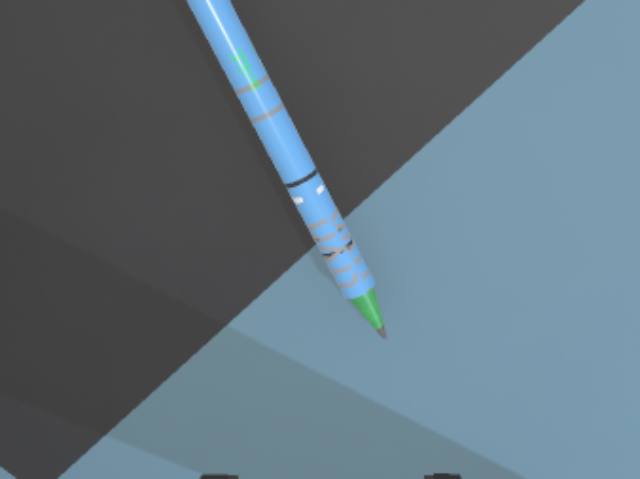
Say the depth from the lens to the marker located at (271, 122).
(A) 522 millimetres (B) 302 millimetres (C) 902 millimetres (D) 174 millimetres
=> B
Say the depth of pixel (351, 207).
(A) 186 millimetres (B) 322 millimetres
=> B
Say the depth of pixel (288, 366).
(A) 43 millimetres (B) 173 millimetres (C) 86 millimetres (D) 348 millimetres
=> D
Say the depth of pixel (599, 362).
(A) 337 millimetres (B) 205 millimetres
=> A
